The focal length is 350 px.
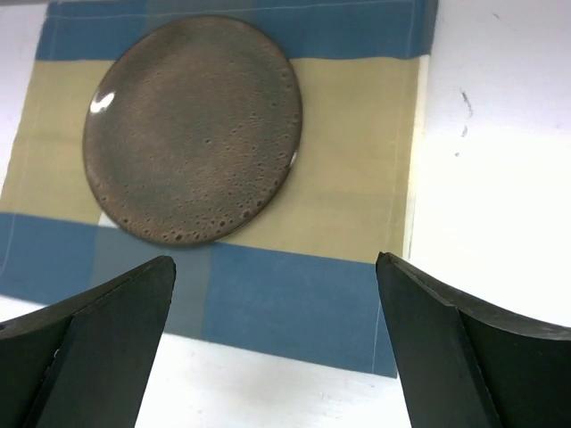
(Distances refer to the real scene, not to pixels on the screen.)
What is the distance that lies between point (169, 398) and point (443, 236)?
29.8cm

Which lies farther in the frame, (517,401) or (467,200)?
(467,200)

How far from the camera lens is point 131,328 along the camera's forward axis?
10.8 centimetres

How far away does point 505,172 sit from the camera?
297mm

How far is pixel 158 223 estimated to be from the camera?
35.2 centimetres

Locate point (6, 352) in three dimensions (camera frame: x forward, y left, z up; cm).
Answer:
(6.1, 4.9, -2.4)

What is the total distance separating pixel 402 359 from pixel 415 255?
0.20 meters

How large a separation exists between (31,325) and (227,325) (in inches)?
10.55

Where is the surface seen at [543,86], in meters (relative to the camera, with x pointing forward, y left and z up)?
(0.299, -0.220, 0.111)

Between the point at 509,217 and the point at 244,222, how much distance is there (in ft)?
0.75

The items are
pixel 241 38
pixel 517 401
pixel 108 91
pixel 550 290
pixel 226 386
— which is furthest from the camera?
pixel 108 91

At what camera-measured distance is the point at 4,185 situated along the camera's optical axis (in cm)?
42.3

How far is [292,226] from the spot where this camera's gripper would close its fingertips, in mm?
183

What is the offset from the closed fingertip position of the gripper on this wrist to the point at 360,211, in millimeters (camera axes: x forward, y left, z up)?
(170, -72, 24)

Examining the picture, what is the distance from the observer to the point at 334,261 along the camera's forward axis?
1.042ft

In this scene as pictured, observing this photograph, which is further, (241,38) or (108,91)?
(108,91)

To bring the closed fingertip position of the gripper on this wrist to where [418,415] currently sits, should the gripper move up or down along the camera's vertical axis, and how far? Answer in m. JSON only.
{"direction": "down", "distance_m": 0.040}

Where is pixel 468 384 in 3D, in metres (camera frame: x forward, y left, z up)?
(0.074, -0.039, -0.036)

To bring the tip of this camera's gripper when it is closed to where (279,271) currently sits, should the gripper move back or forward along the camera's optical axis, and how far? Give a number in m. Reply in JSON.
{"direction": "forward", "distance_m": 0.179}

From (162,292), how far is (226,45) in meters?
0.31

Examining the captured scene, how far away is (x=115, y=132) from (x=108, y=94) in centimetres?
4.3

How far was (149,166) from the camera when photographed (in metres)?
0.37

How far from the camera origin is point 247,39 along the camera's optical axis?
35.2 centimetres

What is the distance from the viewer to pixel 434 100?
31.9 cm

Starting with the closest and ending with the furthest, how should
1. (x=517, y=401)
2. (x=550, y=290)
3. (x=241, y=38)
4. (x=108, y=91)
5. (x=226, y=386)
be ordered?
1. (x=517, y=401)
2. (x=550, y=290)
3. (x=226, y=386)
4. (x=241, y=38)
5. (x=108, y=91)

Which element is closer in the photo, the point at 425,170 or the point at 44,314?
the point at 44,314

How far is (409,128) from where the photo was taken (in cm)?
31.9
